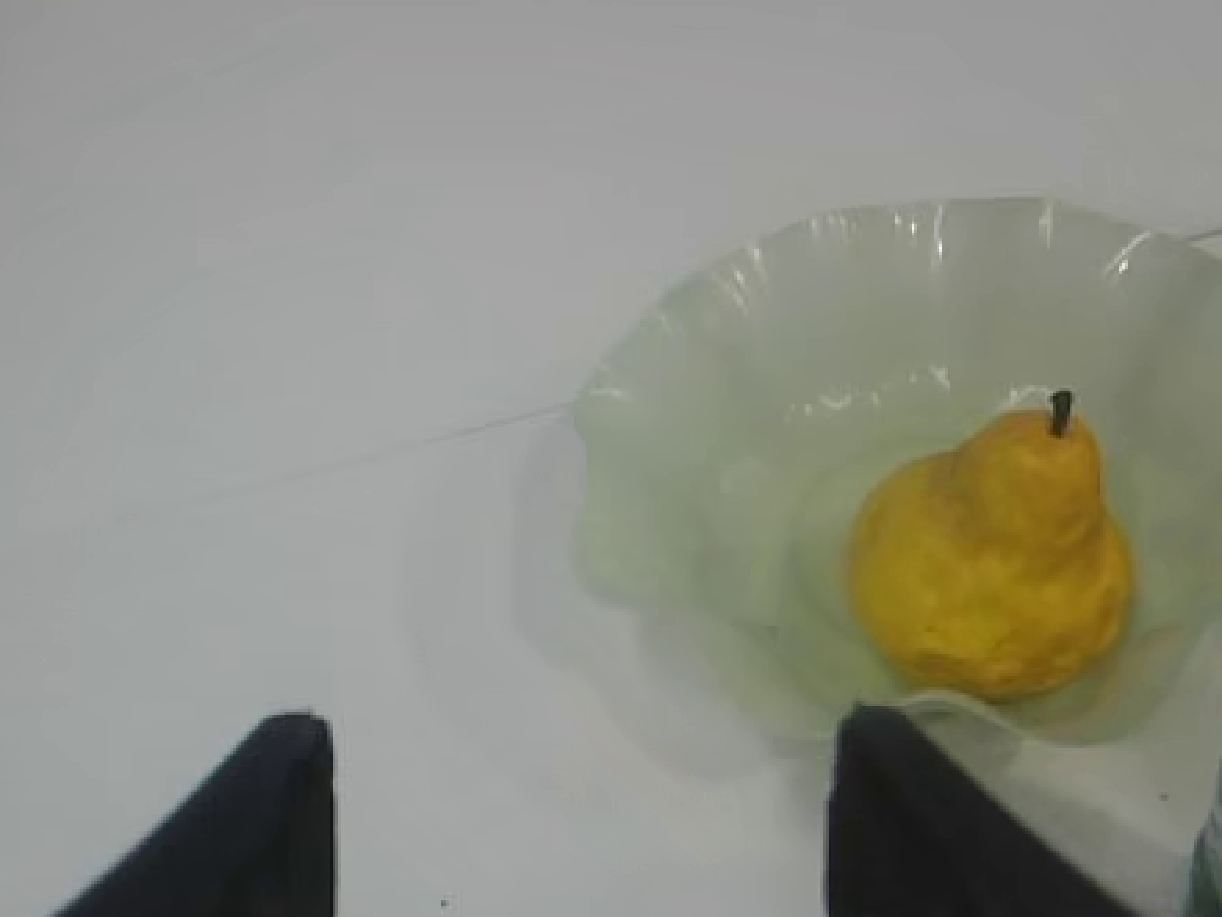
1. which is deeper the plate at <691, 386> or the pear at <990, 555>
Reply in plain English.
In terms of distance to the camera, between the plate at <691, 386> and the pear at <990, 555> the larger belongs to the plate.
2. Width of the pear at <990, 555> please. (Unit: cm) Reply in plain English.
The width of the pear at <990, 555> is 7.1 centimeters.
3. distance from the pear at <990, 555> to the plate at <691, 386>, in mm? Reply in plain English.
Straight-line distance, the pear at <990, 555> to the plate at <691, 386>: 136 millimeters.
